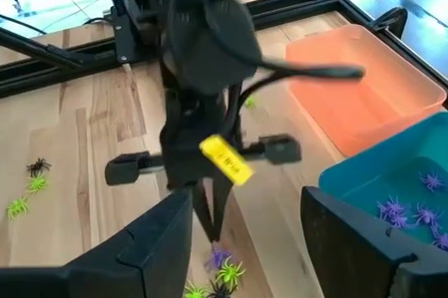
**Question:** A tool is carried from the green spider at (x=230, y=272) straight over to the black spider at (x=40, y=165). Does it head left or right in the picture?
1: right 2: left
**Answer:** 2: left

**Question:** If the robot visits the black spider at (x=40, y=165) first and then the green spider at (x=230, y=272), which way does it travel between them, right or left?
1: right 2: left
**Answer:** 1: right

